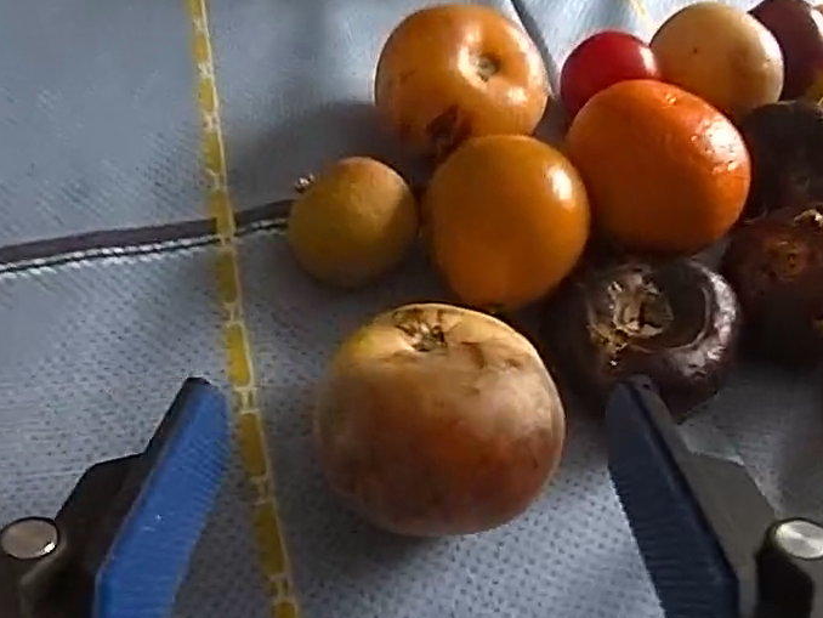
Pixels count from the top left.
6 cm wide hole, the brownish round fruit seen at (x=441, y=424) pass or not Answer: yep
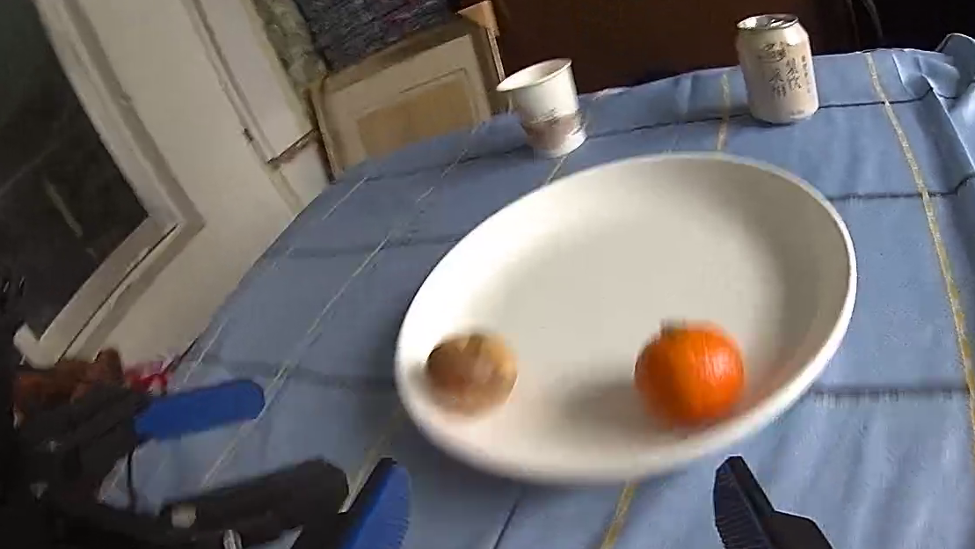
10 cm wide hole, the brown fruit seen at (x=470, y=372) pass or not Answer: yep
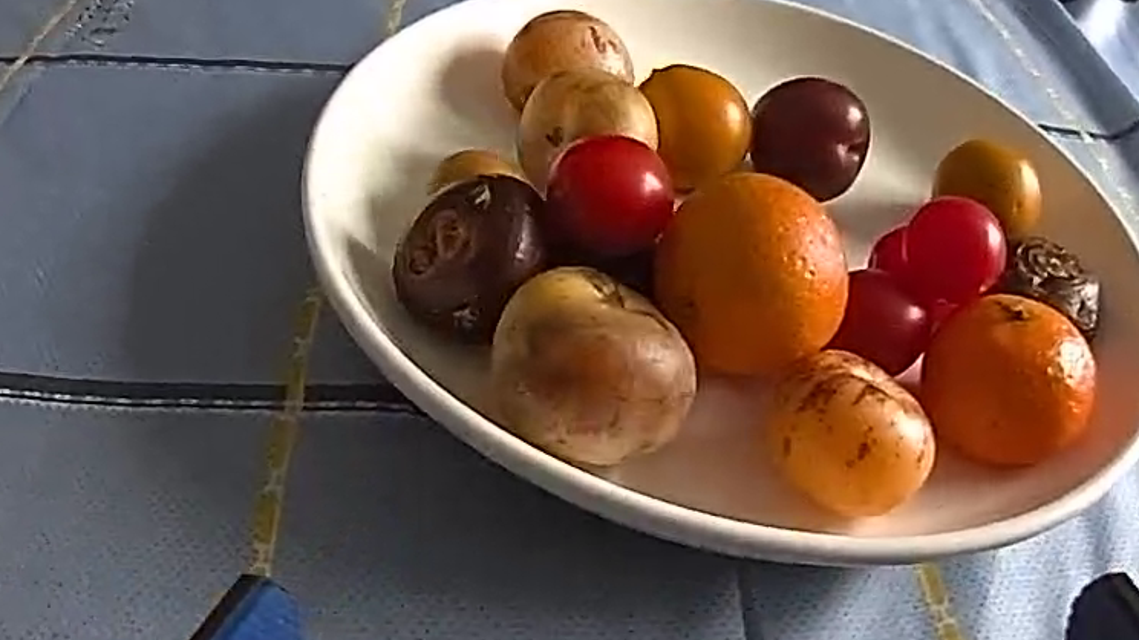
6 cm wide hole, the red tomato seen at (x=614, y=204) pass or not Answer: yep
